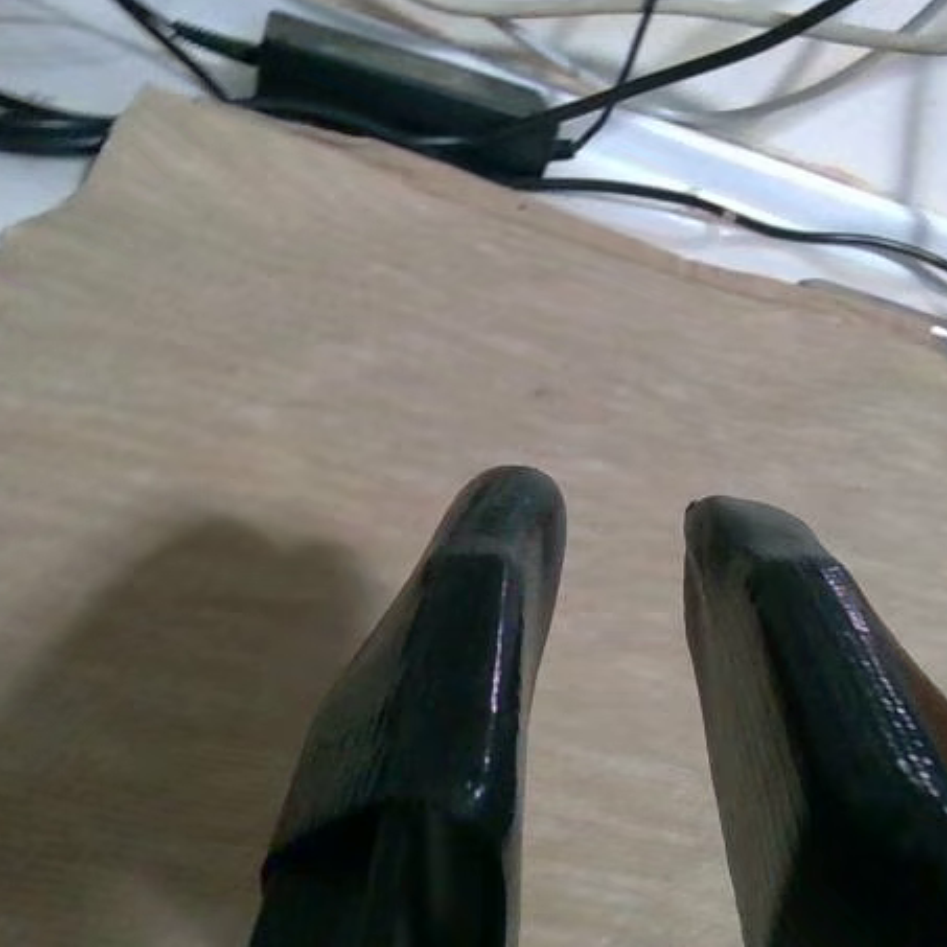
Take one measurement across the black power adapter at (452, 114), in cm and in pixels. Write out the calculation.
Actual size ≈ 14.1 cm
Endpoints: (255, 55), (563, 147)
Size in pixels = √((563 - 255)² + (147 - 55)²) = 321 px
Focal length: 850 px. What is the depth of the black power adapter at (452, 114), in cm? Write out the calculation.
Distance from the camera = focal length · actual size / size in pixels = 850 · 14.1 / 321 = 37.3 cm
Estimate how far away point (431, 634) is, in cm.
6.9
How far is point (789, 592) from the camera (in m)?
0.073
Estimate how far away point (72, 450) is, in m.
0.173
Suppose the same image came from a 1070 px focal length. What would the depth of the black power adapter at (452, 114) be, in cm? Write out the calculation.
Distance from the camera = focal length · actual size / size in pixels = 1070 · 14.1 / 321 = 47.0 cm
